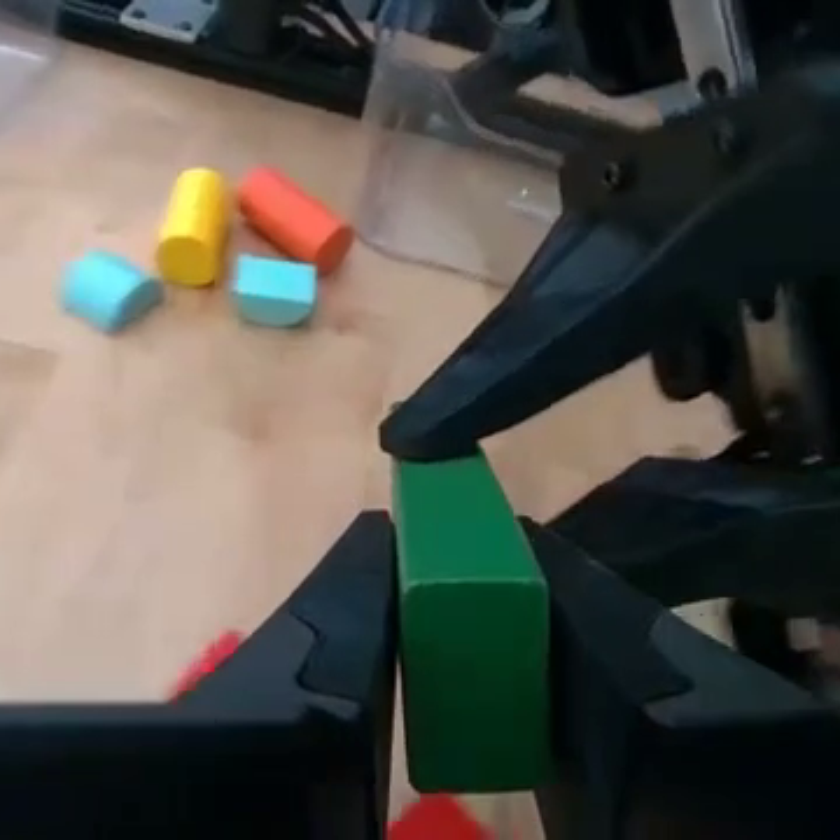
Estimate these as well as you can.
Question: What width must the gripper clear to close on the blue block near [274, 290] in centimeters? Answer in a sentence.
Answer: It's about 3.7 centimetres across.

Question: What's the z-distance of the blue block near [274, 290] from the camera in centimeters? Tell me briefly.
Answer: Depth: 34.8 centimetres.

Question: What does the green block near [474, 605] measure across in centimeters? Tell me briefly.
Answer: 1.5 centimetres

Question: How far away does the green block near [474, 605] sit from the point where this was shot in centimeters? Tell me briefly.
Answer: 7.5 centimetres from the camera.

